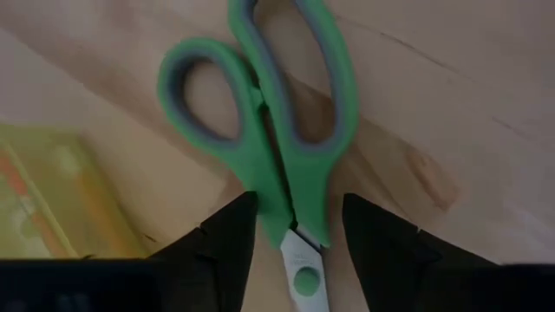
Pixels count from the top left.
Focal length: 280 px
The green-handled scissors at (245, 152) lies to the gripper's left.
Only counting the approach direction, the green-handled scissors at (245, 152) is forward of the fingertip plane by 0.006 m.
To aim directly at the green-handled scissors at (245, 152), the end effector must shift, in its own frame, up.
